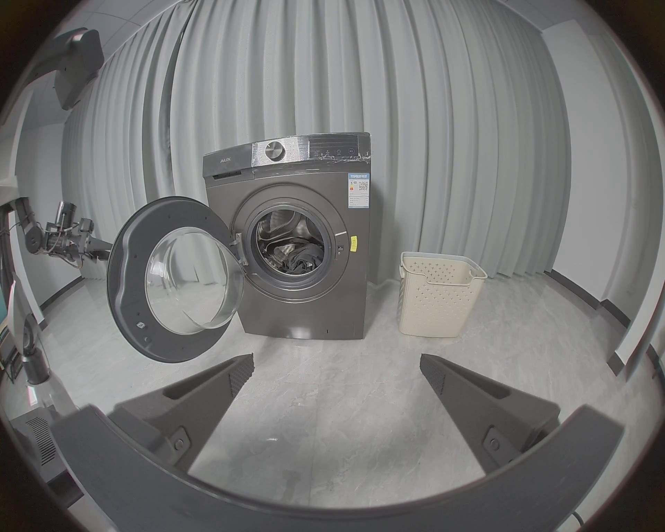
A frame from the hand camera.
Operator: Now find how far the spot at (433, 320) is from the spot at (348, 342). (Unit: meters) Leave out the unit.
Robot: 0.410
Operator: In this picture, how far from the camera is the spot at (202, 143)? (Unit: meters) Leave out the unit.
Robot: 0.891
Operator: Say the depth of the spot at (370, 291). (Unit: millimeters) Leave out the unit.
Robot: 1206
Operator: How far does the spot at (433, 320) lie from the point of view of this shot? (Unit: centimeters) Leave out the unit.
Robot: 74.2
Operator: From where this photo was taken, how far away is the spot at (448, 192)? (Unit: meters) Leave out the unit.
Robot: 1.005
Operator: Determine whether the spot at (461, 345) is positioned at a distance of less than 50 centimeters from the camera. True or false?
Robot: False
